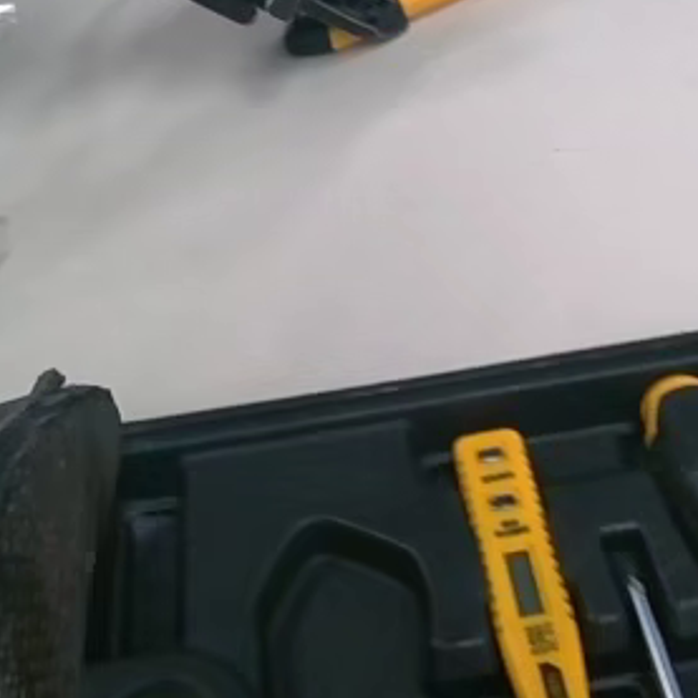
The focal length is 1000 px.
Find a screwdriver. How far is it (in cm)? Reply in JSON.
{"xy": [535, 626], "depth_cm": 21.9}
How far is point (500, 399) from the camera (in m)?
0.263
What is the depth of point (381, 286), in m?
0.333
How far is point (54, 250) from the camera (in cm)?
35.8
